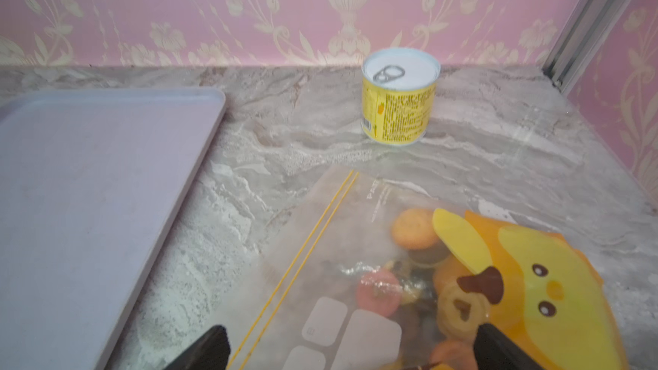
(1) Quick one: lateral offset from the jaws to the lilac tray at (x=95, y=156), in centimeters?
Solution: left 26.5
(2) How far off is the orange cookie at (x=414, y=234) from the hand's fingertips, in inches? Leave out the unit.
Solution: 4.1
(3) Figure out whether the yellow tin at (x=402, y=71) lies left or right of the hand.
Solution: right
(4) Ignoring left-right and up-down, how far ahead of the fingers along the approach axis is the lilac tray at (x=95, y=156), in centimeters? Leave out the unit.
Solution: 18.7
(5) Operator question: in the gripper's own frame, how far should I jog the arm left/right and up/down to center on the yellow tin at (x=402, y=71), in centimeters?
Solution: right 4.9; up 7.8
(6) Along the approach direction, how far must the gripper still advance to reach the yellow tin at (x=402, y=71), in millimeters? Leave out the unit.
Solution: 201
